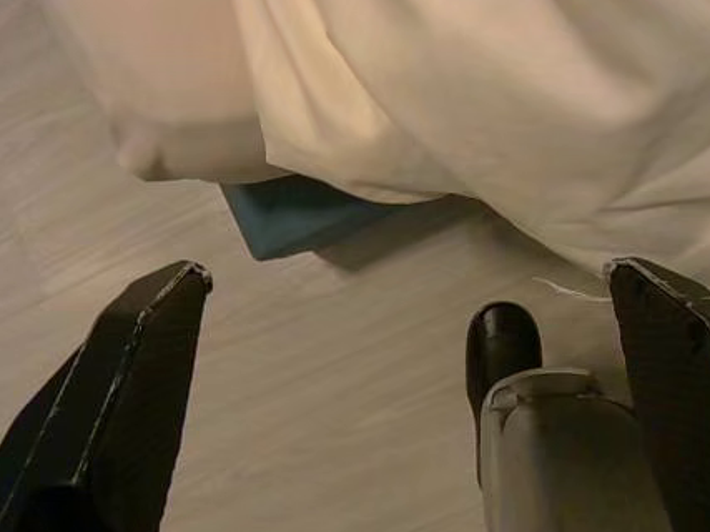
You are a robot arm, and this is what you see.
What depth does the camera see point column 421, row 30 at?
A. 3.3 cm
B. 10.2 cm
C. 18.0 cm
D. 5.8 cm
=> C
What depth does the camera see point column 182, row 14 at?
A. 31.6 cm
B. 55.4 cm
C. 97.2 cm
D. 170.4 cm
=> A
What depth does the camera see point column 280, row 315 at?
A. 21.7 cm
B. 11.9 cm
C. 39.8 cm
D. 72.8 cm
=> D
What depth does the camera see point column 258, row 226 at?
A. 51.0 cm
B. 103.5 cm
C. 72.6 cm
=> A
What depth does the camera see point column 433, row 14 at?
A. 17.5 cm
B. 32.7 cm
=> A
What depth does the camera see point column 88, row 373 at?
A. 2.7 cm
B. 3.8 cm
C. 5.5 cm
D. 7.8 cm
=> D
